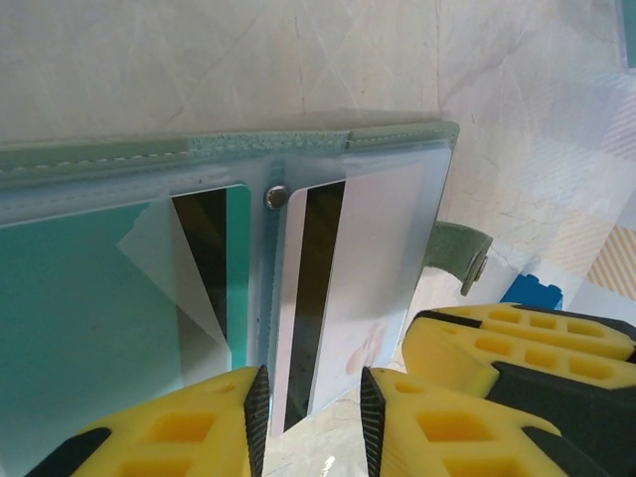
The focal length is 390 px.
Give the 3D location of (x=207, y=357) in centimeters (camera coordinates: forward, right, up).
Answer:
(9.6, -2.6, -2.9)

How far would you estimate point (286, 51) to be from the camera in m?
0.087

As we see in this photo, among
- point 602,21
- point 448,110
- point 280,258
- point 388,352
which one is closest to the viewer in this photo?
point 280,258

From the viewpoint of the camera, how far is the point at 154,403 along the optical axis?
0.070 m

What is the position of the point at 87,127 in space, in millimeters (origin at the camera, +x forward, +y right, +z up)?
(68, -39, 20)

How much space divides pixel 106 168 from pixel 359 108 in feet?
0.224

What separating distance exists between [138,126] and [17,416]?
5.7 centimetres

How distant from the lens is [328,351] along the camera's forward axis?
127 millimetres

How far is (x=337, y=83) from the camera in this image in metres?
0.100

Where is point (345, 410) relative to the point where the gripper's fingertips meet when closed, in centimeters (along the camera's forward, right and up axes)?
(9.7, 1.5, -4.8)

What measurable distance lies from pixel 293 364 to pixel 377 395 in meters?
0.043

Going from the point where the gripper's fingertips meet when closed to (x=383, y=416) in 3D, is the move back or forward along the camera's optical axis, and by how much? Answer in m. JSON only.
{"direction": "back", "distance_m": 0.021}

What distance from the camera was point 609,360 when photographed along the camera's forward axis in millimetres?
105

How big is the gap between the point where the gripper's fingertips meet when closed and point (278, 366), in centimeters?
2.1

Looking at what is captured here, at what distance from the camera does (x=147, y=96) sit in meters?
0.072

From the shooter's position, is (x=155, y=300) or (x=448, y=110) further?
(x=448, y=110)

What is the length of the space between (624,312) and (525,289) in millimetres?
378

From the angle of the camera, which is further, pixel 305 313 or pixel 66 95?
pixel 305 313

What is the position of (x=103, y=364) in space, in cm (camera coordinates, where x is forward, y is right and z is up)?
(7.7, -4.1, -2.5)

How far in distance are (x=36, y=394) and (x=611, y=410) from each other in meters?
0.119

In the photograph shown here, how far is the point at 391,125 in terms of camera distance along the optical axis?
0.397ft

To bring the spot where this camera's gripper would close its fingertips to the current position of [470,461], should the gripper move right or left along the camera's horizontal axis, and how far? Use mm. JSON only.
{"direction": "right", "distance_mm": 22}

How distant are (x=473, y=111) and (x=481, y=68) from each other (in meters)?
0.016

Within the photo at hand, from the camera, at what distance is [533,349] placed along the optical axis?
0.112m

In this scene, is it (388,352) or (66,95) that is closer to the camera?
(66,95)

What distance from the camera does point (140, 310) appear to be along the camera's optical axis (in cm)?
7.7

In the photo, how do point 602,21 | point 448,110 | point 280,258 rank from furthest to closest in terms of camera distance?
point 602,21 > point 448,110 > point 280,258
